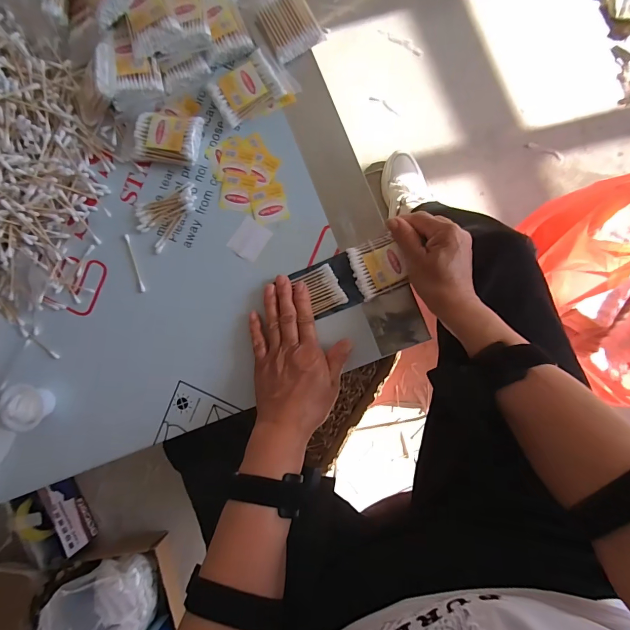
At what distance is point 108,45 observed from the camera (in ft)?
1.244

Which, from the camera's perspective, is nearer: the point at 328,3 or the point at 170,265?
the point at 170,265

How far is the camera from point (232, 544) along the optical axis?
288 mm

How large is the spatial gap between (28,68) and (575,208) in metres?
0.771

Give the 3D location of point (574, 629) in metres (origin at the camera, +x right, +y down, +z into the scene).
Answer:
(0.116, 0.140, 0.159)

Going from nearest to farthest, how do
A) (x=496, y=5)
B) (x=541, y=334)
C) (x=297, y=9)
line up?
1. (x=541, y=334)
2. (x=297, y=9)
3. (x=496, y=5)

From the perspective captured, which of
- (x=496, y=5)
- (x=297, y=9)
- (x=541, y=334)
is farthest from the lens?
(x=496, y=5)

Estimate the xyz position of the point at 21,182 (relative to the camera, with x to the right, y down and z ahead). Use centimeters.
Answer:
(-32.6, -14.7, 39.5)

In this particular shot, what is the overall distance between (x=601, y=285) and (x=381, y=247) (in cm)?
30.7

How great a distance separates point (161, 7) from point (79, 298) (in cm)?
33.3

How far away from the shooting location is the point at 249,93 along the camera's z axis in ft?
1.296

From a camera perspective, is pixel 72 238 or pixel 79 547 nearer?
pixel 72 238

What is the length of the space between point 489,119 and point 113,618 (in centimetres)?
139.7

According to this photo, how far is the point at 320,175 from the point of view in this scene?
0.405m

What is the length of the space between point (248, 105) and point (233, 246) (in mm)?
157

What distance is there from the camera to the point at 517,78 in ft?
2.750

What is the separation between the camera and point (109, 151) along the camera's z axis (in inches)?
16.78

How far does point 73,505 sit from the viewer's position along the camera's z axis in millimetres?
875

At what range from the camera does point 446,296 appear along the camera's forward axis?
336 millimetres

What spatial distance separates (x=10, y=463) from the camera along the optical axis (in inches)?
17.26

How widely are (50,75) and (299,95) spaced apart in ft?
0.928

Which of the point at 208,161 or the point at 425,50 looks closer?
the point at 208,161

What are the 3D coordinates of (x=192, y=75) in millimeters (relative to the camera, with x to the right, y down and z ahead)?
(-141, -275, 409)
